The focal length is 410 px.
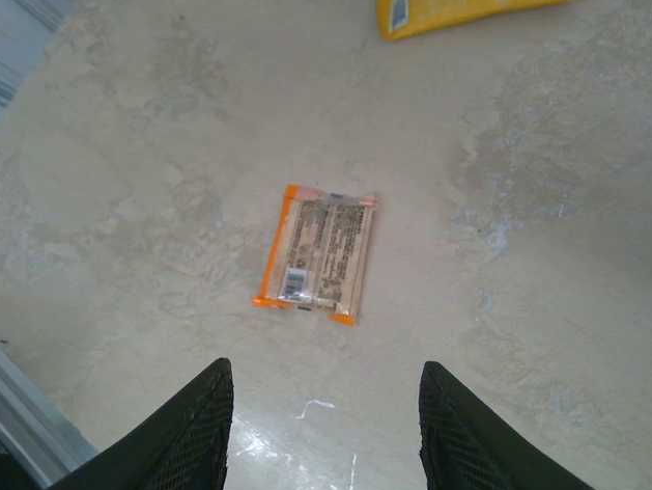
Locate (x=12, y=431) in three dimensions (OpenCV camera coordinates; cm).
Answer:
(-28.3, 16.8, 36.6)

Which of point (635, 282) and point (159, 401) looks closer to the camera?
point (635, 282)

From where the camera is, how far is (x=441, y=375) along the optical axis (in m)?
0.087

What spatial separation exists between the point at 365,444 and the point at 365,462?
0.011 m

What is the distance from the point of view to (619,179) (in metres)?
0.267

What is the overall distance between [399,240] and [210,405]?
0.236m

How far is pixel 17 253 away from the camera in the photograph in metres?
0.412

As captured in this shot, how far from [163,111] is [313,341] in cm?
26.9

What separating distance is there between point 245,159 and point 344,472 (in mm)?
256

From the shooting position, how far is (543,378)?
254mm

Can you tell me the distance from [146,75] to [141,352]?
0.276 metres

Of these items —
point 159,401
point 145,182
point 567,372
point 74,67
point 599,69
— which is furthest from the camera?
point 74,67

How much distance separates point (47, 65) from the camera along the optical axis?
46.5 centimetres

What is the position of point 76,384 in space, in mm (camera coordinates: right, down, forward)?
(-219, 122, 355)

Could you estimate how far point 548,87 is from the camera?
0.965ft

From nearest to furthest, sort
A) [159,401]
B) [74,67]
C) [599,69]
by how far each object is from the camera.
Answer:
[599,69], [159,401], [74,67]

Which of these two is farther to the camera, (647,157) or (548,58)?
(548,58)

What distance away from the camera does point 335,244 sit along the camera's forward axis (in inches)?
11.77

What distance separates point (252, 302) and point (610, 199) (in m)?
0.255

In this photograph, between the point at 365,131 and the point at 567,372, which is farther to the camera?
the point at 365,131

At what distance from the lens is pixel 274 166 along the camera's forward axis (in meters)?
0.346

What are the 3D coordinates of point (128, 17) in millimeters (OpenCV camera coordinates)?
(-218, -251, 444)

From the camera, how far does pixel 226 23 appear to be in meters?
0.399
